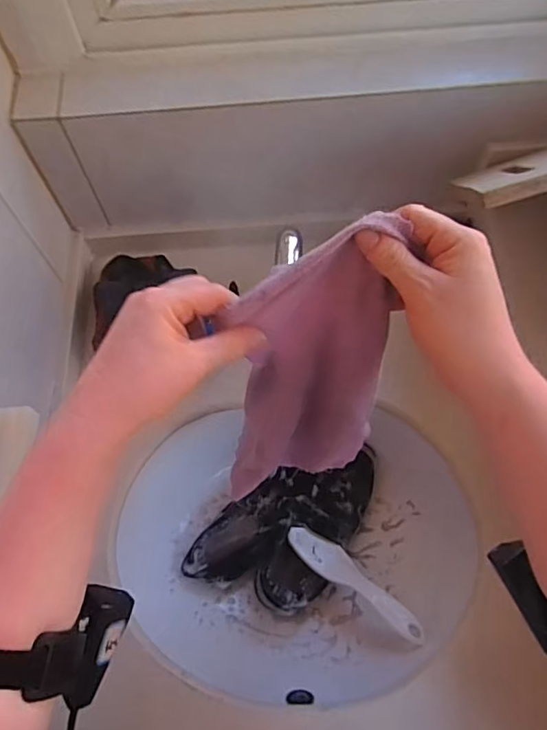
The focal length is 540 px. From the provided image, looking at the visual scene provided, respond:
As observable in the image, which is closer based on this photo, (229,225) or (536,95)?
(536,95)

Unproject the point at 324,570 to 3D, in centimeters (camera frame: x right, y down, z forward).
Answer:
(6.4, 26.3, 68.8)

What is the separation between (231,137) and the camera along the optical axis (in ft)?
2.024

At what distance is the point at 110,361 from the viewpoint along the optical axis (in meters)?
0.313

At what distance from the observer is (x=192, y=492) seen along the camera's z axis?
0.745 meters

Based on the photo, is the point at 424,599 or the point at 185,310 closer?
the point at 185,310

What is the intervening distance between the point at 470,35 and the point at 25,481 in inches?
25.10

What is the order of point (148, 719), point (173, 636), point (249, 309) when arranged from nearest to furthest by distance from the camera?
point (249, 309) → point (148, 719) → point (173, 636)

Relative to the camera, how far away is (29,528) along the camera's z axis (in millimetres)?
300

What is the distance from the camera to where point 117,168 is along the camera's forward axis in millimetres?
647

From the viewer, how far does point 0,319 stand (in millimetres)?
538

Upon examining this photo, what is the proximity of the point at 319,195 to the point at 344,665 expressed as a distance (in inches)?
23.04

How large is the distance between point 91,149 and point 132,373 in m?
0.410

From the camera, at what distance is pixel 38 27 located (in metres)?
0.562

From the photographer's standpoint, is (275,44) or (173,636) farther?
(173,636)

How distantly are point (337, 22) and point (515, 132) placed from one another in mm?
243

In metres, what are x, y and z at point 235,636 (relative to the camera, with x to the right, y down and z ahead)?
(-0.048, 0.344, 0.684)

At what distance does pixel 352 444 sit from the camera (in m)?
0.508

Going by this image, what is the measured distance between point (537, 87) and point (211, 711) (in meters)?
0.748

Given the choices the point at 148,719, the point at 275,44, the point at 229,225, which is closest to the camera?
the point at 148,719

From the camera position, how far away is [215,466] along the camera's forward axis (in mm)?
770

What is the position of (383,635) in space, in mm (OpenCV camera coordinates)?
(136, 334, 665)

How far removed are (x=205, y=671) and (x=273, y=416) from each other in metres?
0.357
